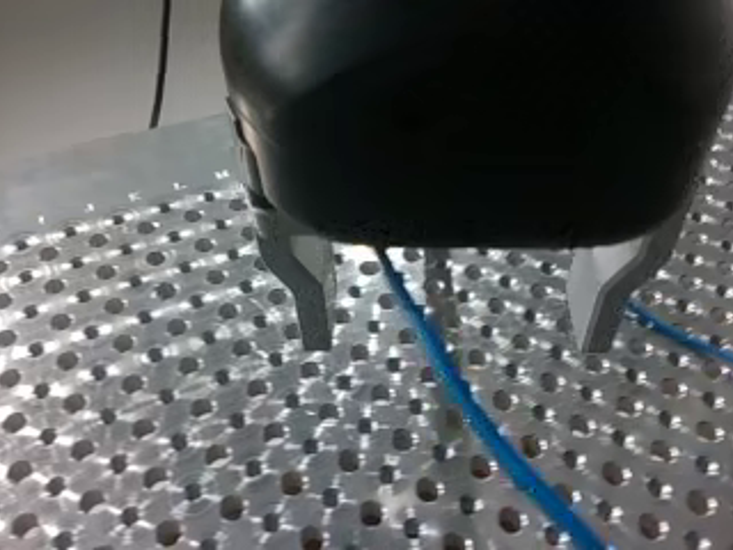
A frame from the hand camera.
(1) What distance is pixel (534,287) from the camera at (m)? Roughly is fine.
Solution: 0.29
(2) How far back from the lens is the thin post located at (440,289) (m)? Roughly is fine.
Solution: 0.29
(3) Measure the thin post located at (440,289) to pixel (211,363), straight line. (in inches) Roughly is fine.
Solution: 4
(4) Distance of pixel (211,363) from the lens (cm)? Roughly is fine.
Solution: 26
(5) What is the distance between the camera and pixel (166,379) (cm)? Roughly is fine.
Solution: 26
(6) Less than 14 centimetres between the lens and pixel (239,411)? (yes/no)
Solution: No.
